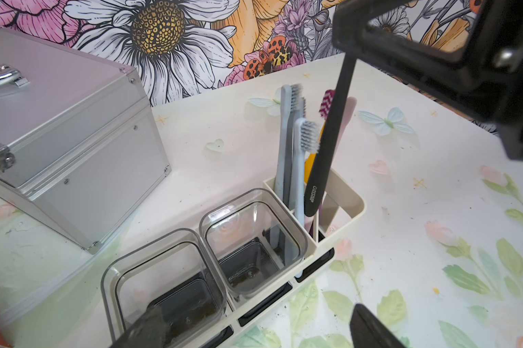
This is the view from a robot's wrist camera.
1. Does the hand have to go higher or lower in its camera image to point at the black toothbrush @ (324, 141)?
up
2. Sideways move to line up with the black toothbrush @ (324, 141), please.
right: 0.045 metres
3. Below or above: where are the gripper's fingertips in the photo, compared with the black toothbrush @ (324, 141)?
below
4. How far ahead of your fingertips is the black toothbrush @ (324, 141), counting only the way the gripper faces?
about 0.092 metres
